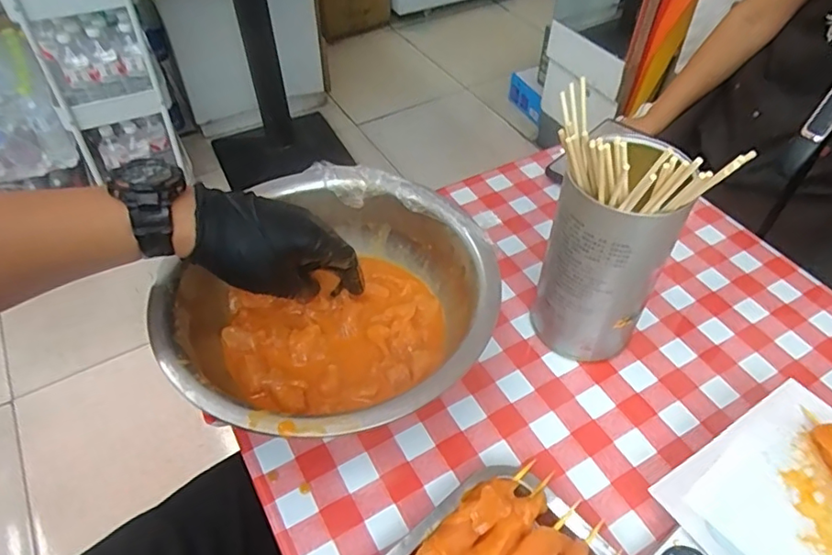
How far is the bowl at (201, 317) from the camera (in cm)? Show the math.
Edges: (148, 297), (502, 297)
Physical span ≈ 29.9 cm
Apparent span = 502 - 148 = 354 px
Focal length ≈ 560 px
Depth = focal length · physical span / apparent span = 560 · 29.9 / 354 = 47.3 cm
